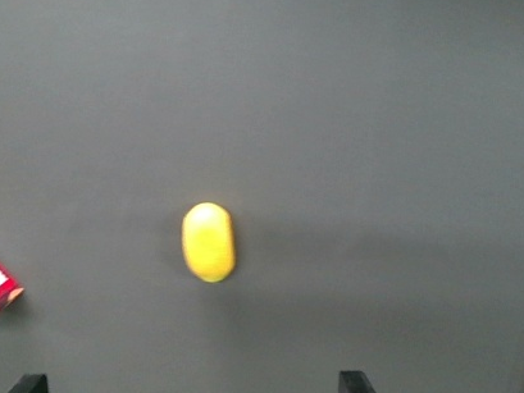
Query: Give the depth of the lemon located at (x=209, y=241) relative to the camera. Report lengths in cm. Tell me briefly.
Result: The lemon located at (x=209, y=241) sits 50.6 cm from the camera.
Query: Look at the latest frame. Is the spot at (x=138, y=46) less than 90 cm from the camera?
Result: yes
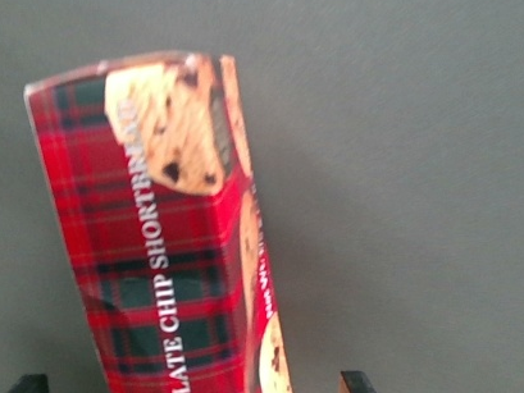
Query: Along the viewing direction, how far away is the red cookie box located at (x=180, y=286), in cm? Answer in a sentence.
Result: The depth of the red cookie box located at (x=180, y=286) is 12.8 cm.
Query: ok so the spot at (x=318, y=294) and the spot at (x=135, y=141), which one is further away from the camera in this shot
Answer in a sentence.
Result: Out of the spot at (x=318, y=294) and the spot at (x=135, y=141), the one further from the camera is the spot at (x=318, y=294).
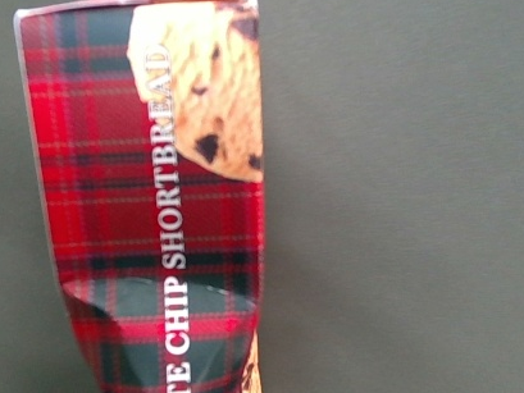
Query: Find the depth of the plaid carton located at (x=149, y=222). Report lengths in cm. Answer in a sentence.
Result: From the viewpoint of this photo, the plaid carton located at (x=149, y=222) is 8.7 cm away.
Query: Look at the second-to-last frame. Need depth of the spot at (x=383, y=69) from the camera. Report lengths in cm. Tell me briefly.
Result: The spot at (x=383, y=69) sits 19.5 cm from the camera.
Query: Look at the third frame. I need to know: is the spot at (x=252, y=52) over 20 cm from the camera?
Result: no
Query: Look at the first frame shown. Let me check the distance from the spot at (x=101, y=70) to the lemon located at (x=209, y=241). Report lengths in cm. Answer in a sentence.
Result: The spot at (x=101, y=70) and the lemon located at (x=209, y=241) are 20.8 cm apart.
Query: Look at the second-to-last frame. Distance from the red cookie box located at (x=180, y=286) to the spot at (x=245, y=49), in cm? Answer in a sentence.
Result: A string stretched from the spot at (x=245, y=49) to the red cookie box located at (x=180, y=286) would measure 10.4 cm.
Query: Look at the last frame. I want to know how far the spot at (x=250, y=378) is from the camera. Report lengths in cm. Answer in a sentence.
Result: The spot at (x=250, y=378) has a depth from the camera of 17.0 cm.
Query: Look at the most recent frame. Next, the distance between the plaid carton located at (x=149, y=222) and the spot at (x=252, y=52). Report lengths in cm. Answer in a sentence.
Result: A straight line from the plaid carton located at (x=149, y=222) to the spot at (x=252, y=52) would be 3.4 cm long.
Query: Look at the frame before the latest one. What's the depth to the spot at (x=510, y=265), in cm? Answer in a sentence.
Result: Relative to the camera, the spot at (x=510, y=265) sits at a depth of 21.1 cm.
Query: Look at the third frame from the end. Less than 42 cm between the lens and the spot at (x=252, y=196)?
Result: no
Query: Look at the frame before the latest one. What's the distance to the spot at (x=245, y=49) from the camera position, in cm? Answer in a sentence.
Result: The distance from the camera to the spot at (x=245, y=49) is 19.3 cm.
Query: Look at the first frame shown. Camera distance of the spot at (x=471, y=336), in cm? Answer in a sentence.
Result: From the lens, the spot at (x=471, y=336) is about 58.2 cm away.
